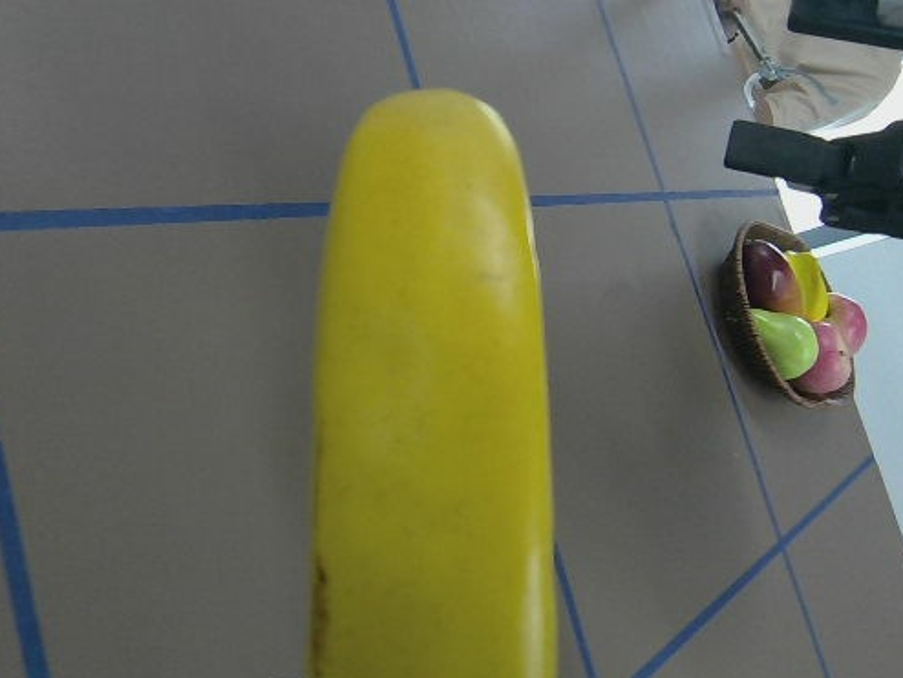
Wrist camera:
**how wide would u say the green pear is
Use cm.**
Approx. 6.0 cm

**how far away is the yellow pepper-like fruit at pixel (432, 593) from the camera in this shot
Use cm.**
Approx. 12.3 cm

